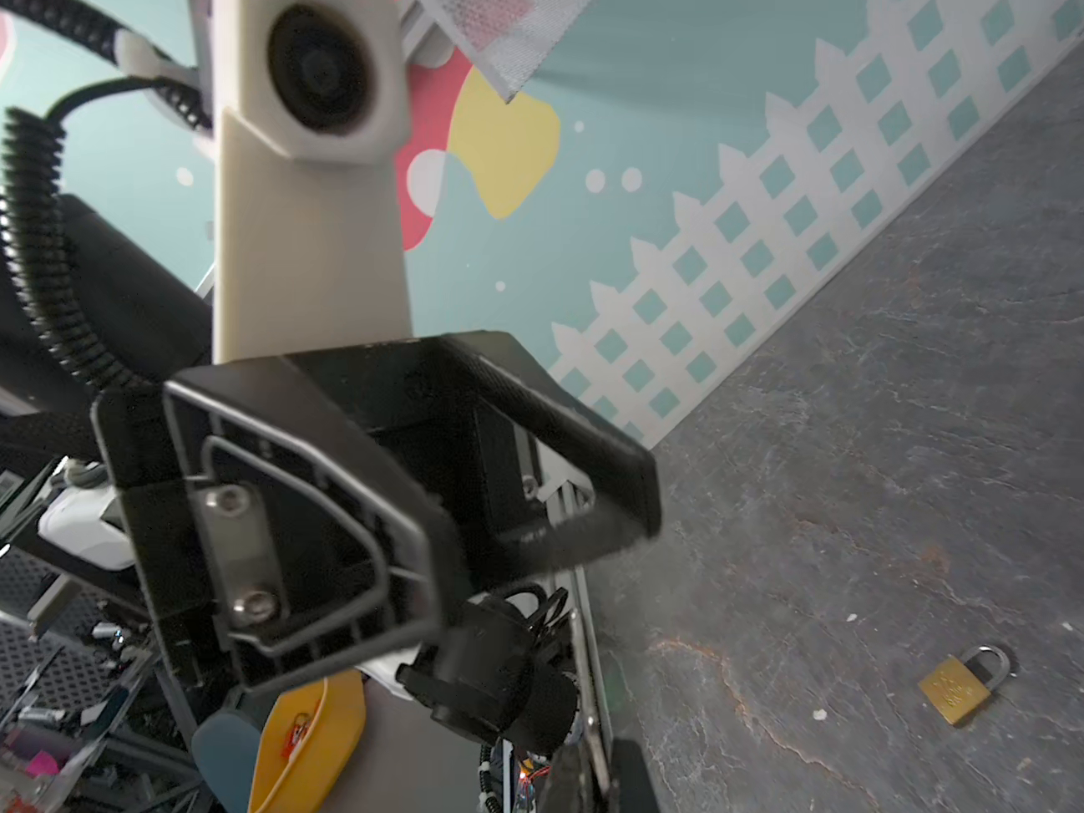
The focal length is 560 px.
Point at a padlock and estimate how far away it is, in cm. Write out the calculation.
Position in the image: (951, 685)
Endpoints: (935, 707), (1001, 649)
Apparent size = sqrt((1001 - 935)**2 + (707 - 649)**2) = 88 px
Physical size ~ 4.5 cm
Depth = focal length * physical size / apparent size = 560 * 4.5 / 88 = 28.6 cm
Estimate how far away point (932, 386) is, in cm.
41.0
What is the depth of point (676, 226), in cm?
60.1
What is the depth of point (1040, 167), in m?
0.453
